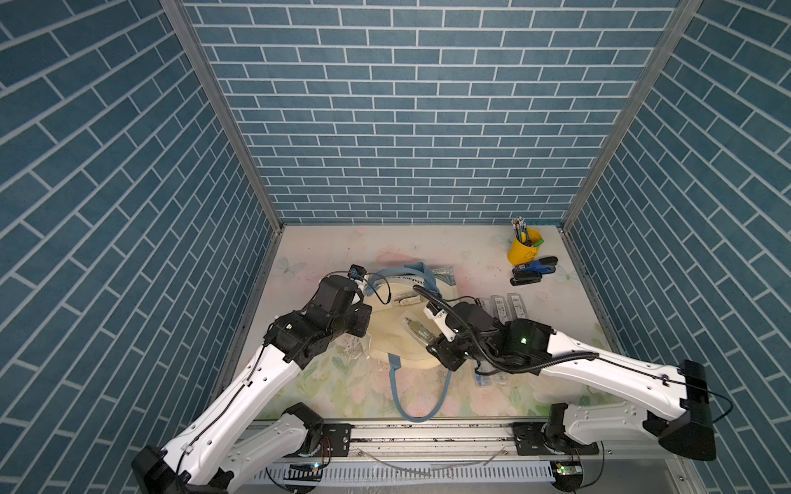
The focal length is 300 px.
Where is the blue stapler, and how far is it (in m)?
(547, 264), 1.072 m
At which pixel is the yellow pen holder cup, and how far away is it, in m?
(519, 254), 1.046 m
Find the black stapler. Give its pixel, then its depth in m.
(520, 277), 1.048 m
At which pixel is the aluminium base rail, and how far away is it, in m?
(399, 457), 0.737 m
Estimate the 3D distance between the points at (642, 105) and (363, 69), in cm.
80.9
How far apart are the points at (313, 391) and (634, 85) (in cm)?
125.4
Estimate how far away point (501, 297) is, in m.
1.01
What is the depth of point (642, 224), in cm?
87.3
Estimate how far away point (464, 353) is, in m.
0.60
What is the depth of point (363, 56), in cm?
80.7
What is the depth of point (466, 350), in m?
0.59
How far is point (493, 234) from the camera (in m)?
1.22
